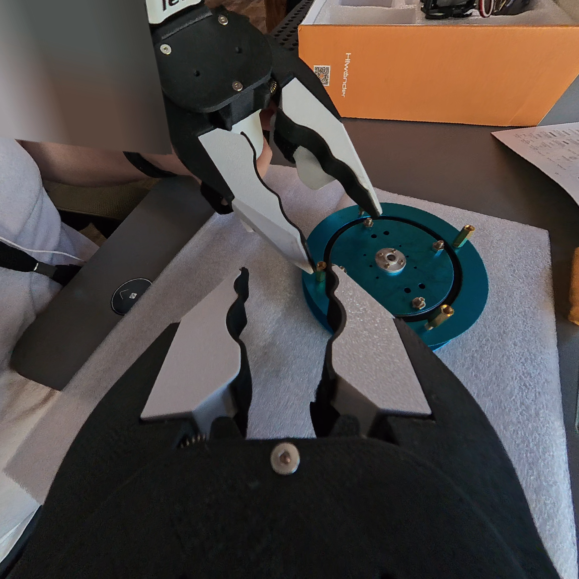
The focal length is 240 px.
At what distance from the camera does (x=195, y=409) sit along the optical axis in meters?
0.063

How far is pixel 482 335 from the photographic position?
0.162 meters

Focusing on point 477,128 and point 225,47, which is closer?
point 225,47

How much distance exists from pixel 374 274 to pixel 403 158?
0.187 meters

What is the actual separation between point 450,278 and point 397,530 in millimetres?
151

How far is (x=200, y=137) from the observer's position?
0.139 m

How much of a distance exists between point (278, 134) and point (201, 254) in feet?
0.367

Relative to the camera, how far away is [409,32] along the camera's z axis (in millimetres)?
239

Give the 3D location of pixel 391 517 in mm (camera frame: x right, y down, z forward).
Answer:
(18, 40, 42)

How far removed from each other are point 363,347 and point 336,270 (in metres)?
0.052

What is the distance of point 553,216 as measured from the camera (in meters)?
0.214

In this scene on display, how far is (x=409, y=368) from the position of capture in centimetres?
7.4

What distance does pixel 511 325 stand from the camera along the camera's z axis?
0.538 ft

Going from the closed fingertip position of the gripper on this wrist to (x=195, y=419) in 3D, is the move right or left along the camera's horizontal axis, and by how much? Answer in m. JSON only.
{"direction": "left", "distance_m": 0.023}

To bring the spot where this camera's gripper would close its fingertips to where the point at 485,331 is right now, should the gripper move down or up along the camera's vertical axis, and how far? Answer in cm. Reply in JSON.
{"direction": "down", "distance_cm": 4.1}

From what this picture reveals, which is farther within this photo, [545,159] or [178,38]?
[545,159]

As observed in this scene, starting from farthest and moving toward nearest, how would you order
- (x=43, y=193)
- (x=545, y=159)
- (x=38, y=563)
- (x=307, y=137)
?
(x=545, y=159), (x=43, y=193), (x=307, y=137), (x=38, y=563)

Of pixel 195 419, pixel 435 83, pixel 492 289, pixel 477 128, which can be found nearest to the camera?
pixel 195 419

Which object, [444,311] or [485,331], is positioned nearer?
[444,311]

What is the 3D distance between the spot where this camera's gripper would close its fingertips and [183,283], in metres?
0.094

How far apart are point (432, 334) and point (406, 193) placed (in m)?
0.162

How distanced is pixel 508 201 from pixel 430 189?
0.069 m

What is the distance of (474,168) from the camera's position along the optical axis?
0.255m

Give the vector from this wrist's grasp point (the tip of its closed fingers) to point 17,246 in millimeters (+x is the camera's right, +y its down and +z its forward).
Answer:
(-195, -18, 23)

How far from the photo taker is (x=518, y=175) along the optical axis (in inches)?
9.66

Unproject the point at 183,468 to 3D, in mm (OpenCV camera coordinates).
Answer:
(-21, 36, 49)

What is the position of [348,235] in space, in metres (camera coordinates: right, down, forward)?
(0.044, -0.040, 0.181)
